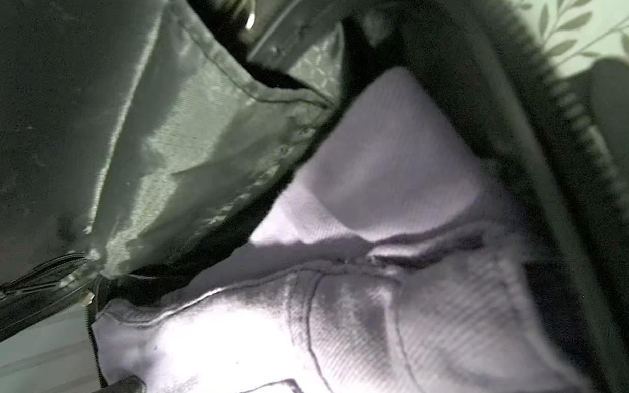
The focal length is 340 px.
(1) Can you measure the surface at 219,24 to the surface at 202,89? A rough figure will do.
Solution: Around 2 cm.
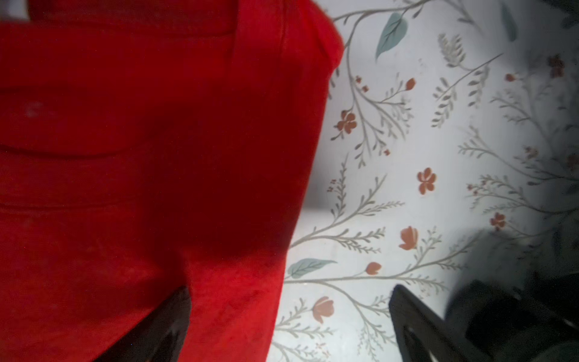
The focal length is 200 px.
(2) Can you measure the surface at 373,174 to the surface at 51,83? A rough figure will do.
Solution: Around 16 cm.
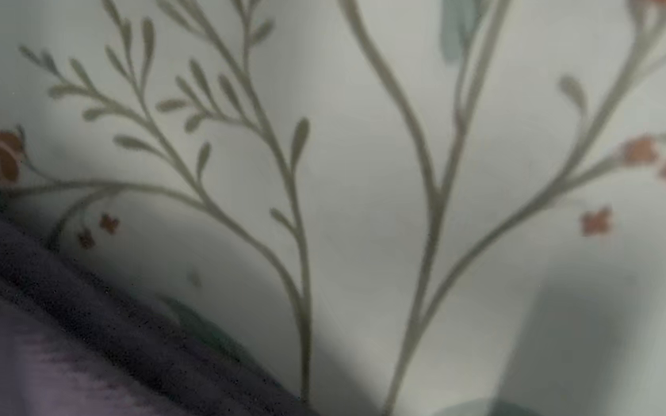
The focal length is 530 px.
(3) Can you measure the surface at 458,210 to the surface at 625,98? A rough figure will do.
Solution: Around 2 cm.
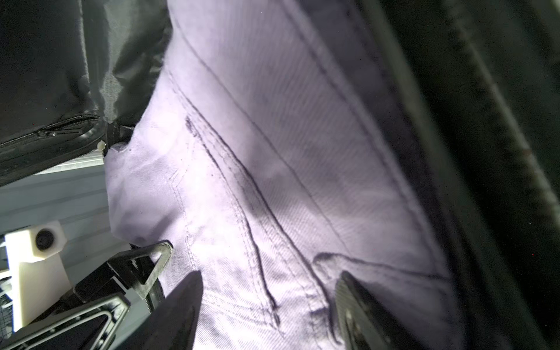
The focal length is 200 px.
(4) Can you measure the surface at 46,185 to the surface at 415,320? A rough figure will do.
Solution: Around 85 cm.
